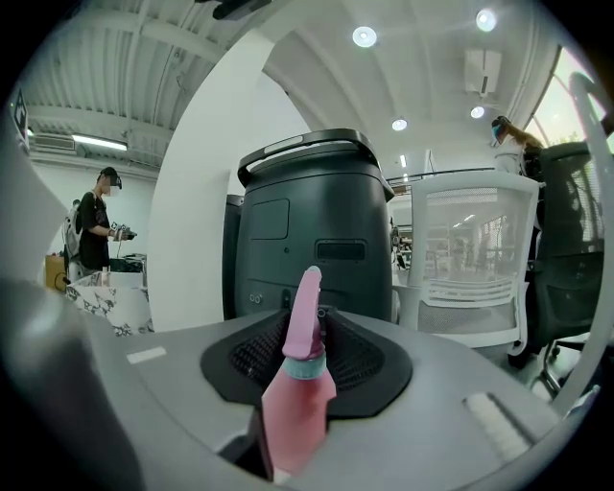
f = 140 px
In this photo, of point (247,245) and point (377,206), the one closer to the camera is point (377,206).
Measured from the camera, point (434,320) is 32 cm away.
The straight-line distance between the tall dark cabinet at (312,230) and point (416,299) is 38 cm.
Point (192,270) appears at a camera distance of 38 cm.
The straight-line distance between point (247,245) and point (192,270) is 20 cm.
